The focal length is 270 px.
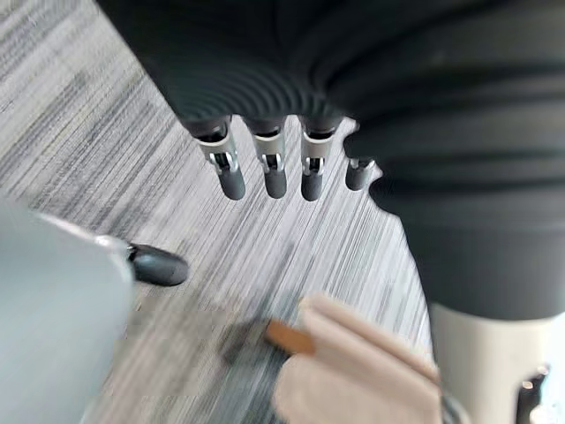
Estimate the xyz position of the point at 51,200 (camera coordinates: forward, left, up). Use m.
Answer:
(0.478, 0.425, 0.036)

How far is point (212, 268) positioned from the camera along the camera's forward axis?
597 mm

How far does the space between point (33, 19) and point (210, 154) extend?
65.9 cm

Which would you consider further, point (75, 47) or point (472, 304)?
point (75, 47)

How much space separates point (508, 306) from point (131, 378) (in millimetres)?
621

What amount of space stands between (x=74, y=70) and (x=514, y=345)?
28.51 inches

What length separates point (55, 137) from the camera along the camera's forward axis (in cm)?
48.7

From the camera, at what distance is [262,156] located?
161 mm

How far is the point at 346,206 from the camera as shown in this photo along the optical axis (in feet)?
2.586

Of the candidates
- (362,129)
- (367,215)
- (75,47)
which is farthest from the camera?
(367,215)

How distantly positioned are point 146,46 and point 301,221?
0.649 m

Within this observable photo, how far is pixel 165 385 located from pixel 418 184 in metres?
0.627

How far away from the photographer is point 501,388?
0.078m

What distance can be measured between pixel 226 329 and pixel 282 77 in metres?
0.601

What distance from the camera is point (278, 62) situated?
0.068m

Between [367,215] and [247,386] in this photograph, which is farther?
[367,215]

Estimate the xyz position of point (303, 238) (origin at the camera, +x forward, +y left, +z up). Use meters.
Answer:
(0.711, -0.035, -0.047)

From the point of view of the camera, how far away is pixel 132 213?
534mm

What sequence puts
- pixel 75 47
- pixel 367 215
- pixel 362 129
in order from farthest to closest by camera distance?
pixel 367 215 → pixel 75 47 → pixel 362 129

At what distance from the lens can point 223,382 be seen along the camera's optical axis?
1.863 ft

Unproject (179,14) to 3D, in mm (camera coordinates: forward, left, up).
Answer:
(61, 25, 47)

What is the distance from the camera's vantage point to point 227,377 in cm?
57.3
